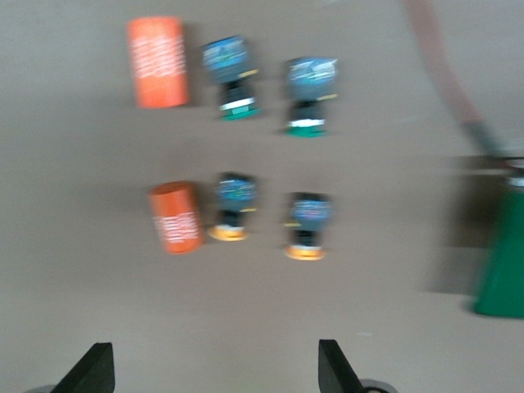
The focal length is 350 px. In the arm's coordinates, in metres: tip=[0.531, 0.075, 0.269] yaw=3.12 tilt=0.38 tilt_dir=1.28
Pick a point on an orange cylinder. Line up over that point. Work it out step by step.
Orange cylinder: at (154, 37)
Going straight down, the gripper lands at: (255, 167)
Error right in the picture ≈ -0.094 m
Error up in the picture ≈ 0.141 m
Picture right, in the arm's axes = (cos(yaw), sin(yaw)) = (cos(3.12), sin(3.12)) = (-1.000, 0.022)
Picture up, in the arm's axes = (-sin(yaw), cos(yaw)) = (-0.022, -1.000)
Move = error right × picture right + error up × picture up = -0.094 × (-1.000, 0.022) + 0.141 × (-0.022, -1.000) = (0.091, -0.143) m
Goal = tip + move = (0.531, 0.075) + (0.091, -0.143) = (0.622, -0.068) m
Length of the move = √(0.091² + (-0.143)²) = 0.169 m
Lined up to begin with (within 0.02 m)? 0.169 ≥ 0.02, so no
